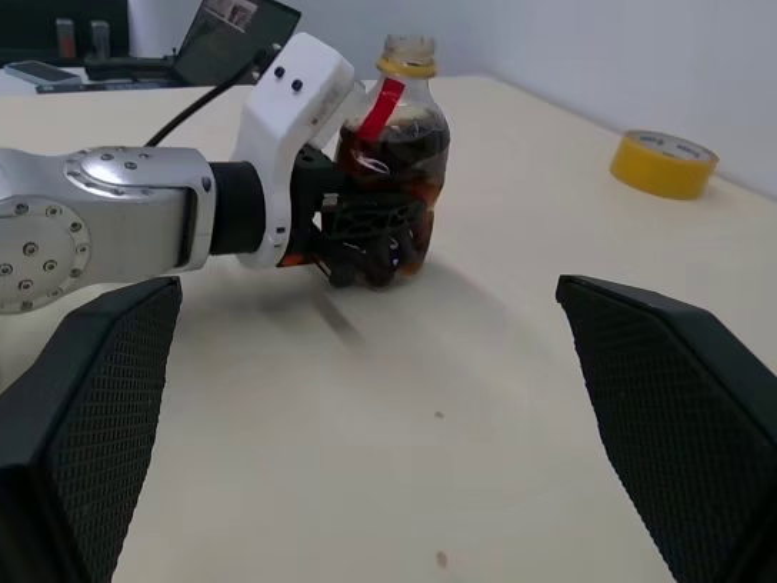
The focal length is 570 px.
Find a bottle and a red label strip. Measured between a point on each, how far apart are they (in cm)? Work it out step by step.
Bottle: pixel (394, 140), depth ≈ 30.2 cm
Red label strip: pixel (392, 90), depth ≈ 29.4 cm
Offset across the image ≈ 2.5 cm
Depth offset = 30.2 - 29.4 = 0.8 cm
Total distance = √(offset across the image² + depth offset²) = √(2.5² + 0.8²) = 2.6 cm
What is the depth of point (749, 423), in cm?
6.0
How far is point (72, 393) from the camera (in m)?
0.063
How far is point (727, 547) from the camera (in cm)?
6.3
